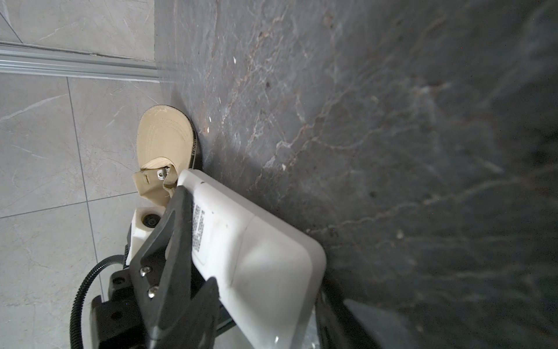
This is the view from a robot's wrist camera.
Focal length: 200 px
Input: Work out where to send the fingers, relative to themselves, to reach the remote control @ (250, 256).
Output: Left: 7 mm; up: 14 mm; forward: 5 mm.
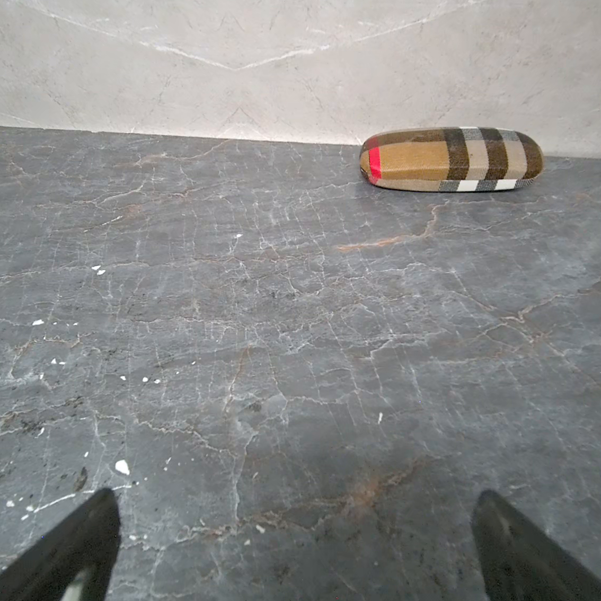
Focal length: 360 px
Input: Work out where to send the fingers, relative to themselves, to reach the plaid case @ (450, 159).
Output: Right: 138 mm; up: 52 mm; forward: 269 mm.
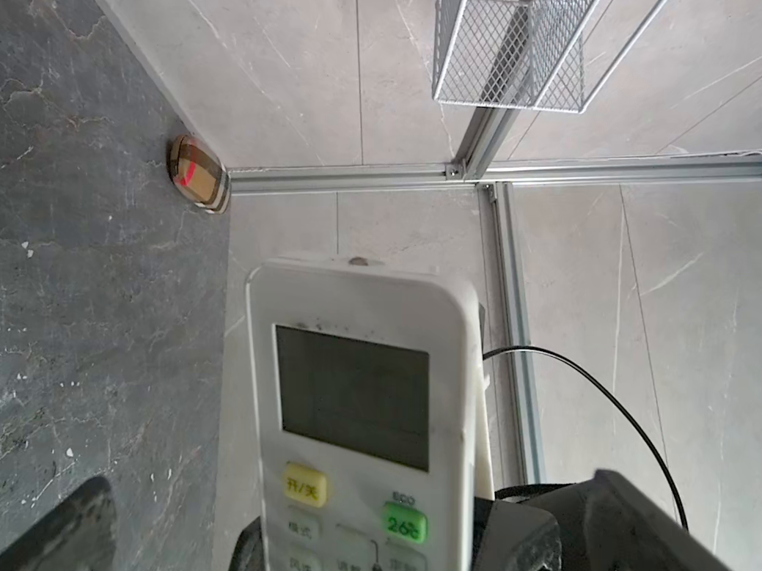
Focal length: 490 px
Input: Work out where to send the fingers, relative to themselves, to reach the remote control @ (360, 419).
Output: Right: 2 mm; up: 1 mm; forward: 20 mm.
